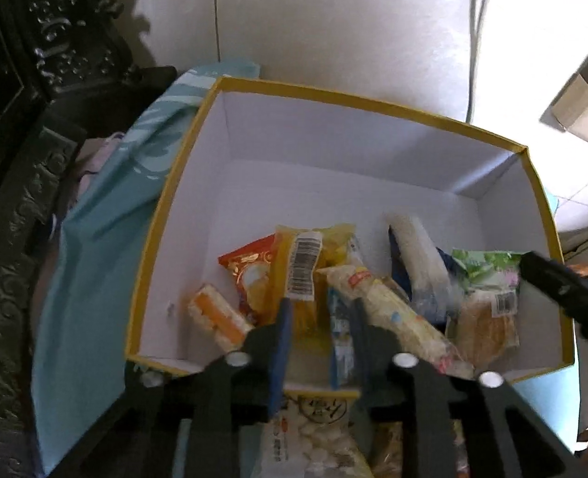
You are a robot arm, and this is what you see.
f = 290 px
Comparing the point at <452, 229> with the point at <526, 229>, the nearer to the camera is the point at <526, 229>.
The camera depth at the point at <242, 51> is 27.9 centimetres.
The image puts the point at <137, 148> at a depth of 24.2 centimetres.
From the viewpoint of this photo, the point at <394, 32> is 24.0 centimetres away.
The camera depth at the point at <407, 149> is 26.9 centimetres.
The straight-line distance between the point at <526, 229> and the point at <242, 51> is 37.0 centimetres.
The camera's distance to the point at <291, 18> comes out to 23.7 centimetres.
